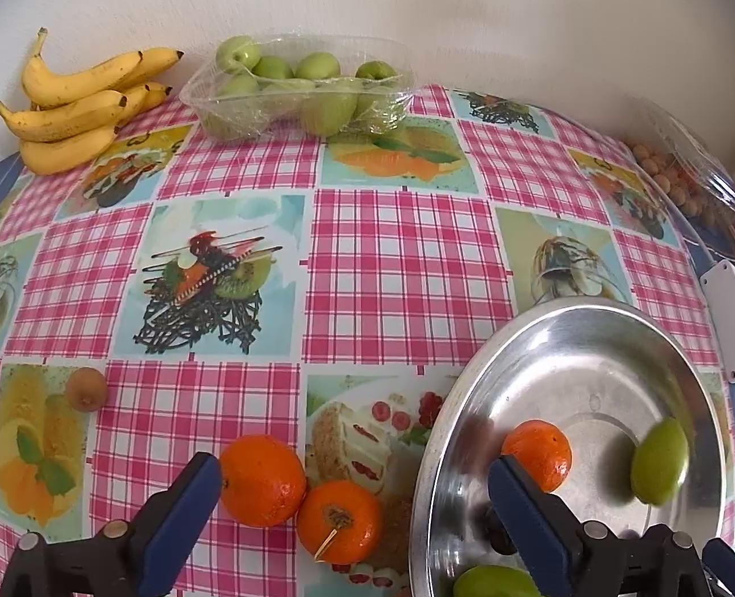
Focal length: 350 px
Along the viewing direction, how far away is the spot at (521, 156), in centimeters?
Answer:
about 28.5 centimeters
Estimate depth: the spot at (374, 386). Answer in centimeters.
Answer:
about 17.1 centimeters
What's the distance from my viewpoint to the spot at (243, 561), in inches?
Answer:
about 4.8 inches
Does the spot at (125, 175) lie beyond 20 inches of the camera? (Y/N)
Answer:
N
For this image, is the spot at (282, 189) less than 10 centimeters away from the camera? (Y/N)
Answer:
N
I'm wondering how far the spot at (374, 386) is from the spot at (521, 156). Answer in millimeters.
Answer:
about 254 millimeters
